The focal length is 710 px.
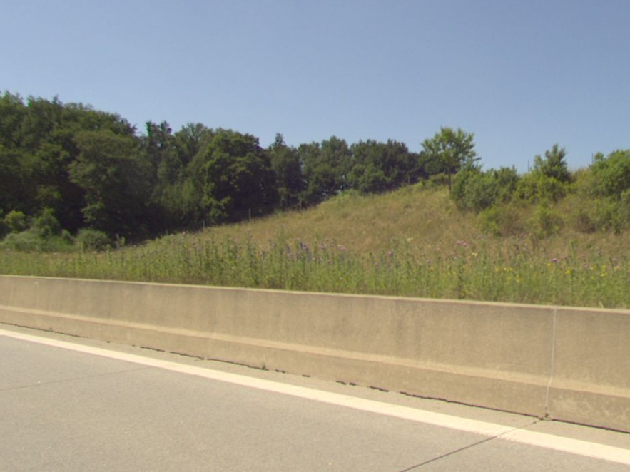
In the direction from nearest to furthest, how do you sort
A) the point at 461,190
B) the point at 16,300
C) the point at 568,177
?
1. the point at 16,300
2. the point at 568,177
3. the point at 461,190

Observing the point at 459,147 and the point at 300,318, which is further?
the point at 459,147

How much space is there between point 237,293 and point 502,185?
121ft

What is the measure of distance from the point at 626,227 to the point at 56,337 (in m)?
29.3

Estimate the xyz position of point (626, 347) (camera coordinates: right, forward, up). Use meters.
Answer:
(2.45, 5.36, -0.86)

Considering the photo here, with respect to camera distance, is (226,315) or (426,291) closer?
(426,291)

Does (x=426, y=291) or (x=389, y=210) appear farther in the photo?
(x=389, y=210)

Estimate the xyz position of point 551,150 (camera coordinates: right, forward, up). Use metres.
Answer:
(14.92, 43.34, 5.21)

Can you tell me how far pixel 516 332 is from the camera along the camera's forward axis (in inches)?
242

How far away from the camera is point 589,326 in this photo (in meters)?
5.65

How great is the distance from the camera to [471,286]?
27.7 feet

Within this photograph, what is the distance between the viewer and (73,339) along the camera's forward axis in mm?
12325

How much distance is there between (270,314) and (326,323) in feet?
3.39

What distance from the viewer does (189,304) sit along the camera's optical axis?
33.3 feet

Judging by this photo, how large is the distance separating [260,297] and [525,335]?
12.6 ft

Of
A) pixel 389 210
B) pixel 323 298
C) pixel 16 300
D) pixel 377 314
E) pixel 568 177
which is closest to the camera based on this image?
pixel 377 314

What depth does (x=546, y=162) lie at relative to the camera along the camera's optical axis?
43.0 m

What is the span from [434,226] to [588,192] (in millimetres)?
9950

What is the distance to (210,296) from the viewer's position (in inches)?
387

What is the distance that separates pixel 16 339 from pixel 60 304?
97 cm

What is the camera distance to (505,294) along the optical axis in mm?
7253

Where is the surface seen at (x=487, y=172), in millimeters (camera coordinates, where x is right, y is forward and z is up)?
(11257, 45274, 4008)

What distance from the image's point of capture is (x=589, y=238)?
115 ft
